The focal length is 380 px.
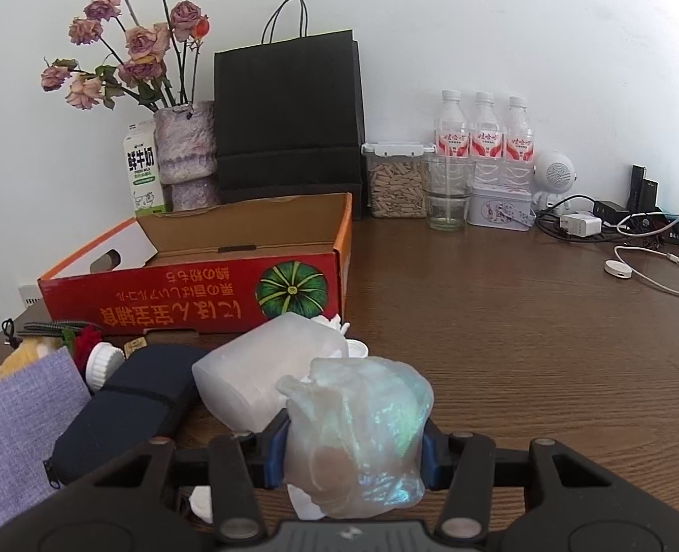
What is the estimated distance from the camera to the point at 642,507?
0.138ft

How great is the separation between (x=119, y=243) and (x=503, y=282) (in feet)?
1.625

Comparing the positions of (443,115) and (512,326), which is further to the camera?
(443,115)

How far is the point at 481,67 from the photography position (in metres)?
0.592

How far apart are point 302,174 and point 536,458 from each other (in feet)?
1.973

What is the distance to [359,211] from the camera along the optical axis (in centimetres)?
63.2

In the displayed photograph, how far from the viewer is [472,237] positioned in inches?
21.00

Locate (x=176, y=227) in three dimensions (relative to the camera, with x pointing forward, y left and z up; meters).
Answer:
(0.485, 0.223, 0.071)

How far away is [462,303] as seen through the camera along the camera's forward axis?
35.1 centimetres

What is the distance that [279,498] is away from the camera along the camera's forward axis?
0.554 ft

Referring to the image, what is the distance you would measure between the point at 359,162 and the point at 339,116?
3.34 inches

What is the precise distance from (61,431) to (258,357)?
15.5 cm

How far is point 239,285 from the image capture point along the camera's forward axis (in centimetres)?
30.0

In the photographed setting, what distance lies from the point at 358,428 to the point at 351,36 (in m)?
0.590

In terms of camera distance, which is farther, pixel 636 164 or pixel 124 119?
pixel 124 119

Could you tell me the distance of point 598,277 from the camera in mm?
397

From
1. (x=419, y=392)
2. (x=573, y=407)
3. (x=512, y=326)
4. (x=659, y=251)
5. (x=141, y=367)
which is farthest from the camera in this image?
(x=659, y=251)

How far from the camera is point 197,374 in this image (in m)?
0.213

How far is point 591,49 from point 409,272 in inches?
24.53

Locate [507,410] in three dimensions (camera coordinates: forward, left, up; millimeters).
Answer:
(217, -110, -85)

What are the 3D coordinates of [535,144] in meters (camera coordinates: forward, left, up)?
(0.627, -0.369, 0.264)

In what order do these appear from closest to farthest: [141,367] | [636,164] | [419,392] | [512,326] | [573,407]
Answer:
[419,392] < [573,407] < [141,367] < [512,326] < [636,164]
